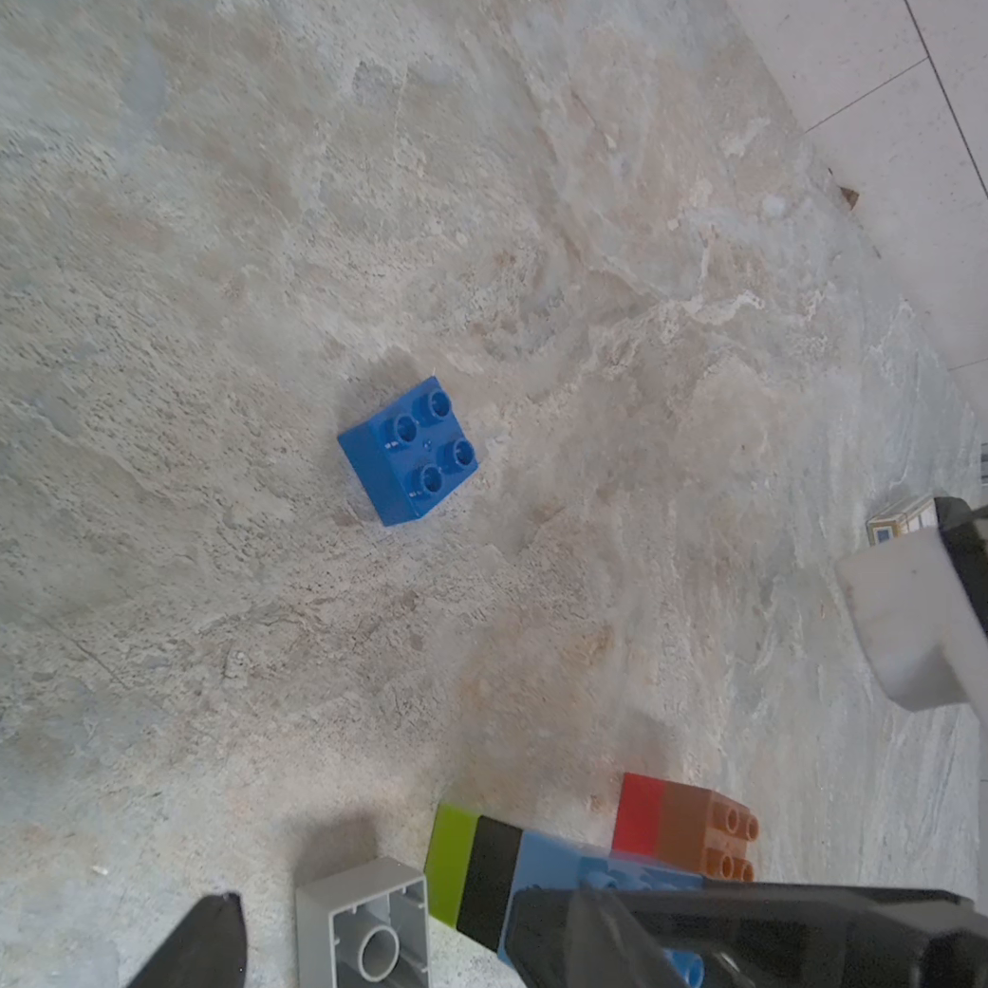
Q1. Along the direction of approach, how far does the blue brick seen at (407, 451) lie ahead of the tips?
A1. Still 4.7 inches.

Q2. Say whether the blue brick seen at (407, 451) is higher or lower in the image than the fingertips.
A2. The blue brick seen at (407, 451) is higher in the image.

